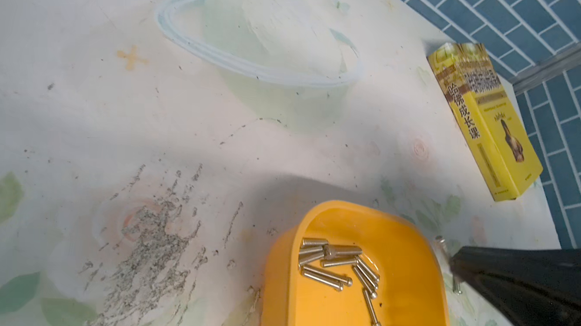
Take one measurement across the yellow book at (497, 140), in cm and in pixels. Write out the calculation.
Actual size: about 26.7 cm
Opposite edges: (451, 43), (523, 193)
Size in pixels = sqrt((523 - 451)^2 + (193 - 43)^2) = 166 px
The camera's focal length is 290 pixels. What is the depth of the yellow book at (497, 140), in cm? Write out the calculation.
Depth = focal length * actual size / size in pixels = 290 * 26.7 / 166 = 46.6 cm
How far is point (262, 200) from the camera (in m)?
0.266
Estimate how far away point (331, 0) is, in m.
0.421
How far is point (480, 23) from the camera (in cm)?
64.0
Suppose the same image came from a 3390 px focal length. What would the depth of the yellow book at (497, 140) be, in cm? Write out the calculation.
Depth = focal length * actual size / size in pixels = 3390 * 26.7 / 166 = 545.3 cm
